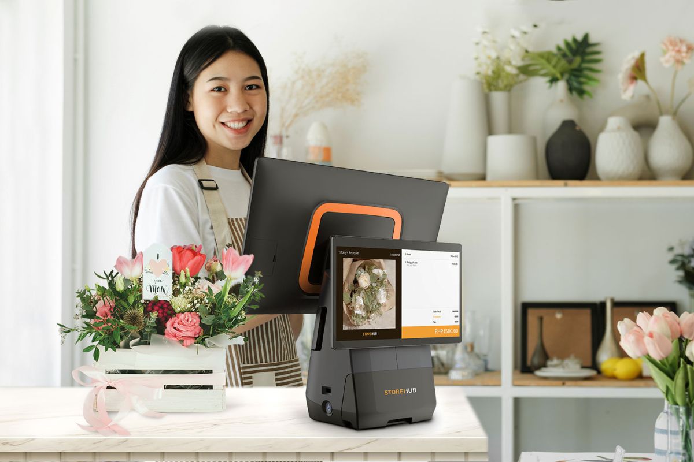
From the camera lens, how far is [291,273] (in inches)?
46.9

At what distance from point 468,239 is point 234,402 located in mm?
2107

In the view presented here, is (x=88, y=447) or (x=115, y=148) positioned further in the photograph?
(x=115, y=148)

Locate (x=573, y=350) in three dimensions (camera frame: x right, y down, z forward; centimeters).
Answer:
(99, 52, 307)

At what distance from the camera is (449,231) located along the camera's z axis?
126 inches

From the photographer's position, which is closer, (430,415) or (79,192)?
(430,415)

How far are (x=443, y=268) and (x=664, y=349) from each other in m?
0.49

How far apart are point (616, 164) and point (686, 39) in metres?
0.74

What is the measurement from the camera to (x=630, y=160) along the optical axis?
2900 mm

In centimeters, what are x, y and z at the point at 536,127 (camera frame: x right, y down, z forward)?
(86, -47, 318)

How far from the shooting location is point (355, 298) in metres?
1.09

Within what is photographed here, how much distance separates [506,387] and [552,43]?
5.08 feet

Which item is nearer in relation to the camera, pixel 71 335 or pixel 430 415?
pixel 430 415

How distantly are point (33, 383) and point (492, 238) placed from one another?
2081 mm

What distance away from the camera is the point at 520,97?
3197mm

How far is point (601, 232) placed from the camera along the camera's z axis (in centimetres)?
314

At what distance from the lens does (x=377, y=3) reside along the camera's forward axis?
3.24 metres

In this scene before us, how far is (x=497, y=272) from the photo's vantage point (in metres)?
3.19

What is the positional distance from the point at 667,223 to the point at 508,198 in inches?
31.9

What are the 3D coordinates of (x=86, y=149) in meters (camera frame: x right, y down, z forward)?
(-1.22, -0.38, 3.29)

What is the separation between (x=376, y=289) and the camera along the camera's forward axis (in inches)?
43.6
